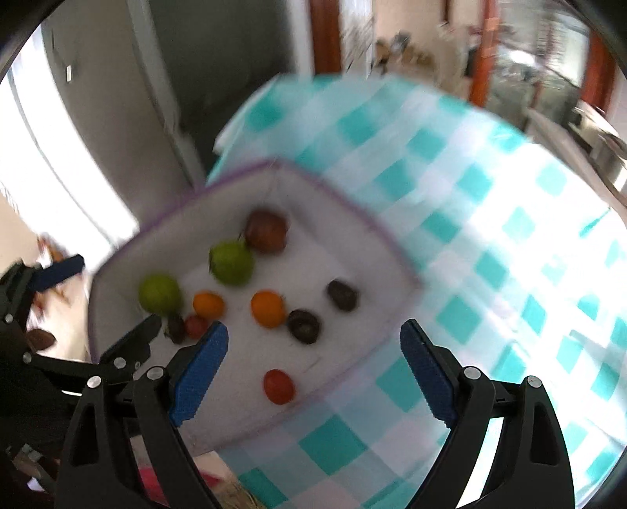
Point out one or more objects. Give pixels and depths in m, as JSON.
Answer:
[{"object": "white box", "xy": [354, 219], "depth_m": 0.242}, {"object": "red tomato", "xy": [279, 386], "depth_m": 0.218}]

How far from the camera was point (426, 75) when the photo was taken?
248.3 centimetres

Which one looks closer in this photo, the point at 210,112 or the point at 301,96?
the point at 301,96

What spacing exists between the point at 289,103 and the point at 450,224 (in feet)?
1.02

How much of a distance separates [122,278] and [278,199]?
10.12 inches

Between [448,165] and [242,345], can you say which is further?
[448,165]

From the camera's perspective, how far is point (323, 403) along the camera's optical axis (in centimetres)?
22.8

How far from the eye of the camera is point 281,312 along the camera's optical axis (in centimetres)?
26.3

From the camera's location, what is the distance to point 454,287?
292 mm

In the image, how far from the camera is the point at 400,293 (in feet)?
0.71

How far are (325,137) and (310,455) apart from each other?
16.23 inches

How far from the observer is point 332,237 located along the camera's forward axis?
30.2 centimetres

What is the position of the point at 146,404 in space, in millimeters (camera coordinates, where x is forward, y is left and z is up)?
(49, 50, -44)

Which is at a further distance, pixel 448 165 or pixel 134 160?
pixel 134 160

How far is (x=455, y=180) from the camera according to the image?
1.157ft

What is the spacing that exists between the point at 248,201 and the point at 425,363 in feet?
0.98

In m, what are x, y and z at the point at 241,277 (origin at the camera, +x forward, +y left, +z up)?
(0.295, 0.092, -0.024)

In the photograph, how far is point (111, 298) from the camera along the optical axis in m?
0.24
